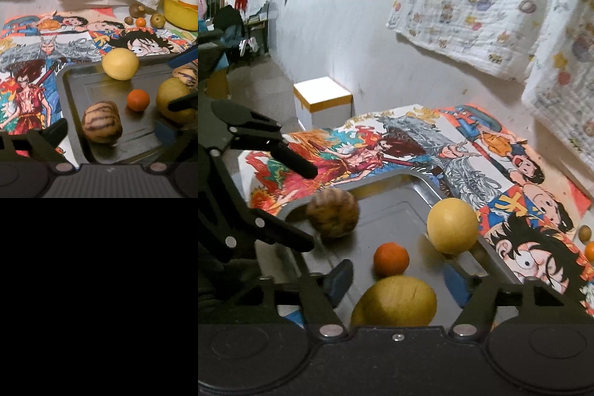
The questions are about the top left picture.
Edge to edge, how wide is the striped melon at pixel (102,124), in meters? 0.043 meters
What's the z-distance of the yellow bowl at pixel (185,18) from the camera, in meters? 0.499 meters
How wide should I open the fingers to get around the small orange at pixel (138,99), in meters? 0.035 meters
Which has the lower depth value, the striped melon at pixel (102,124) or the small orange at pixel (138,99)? The striped melon
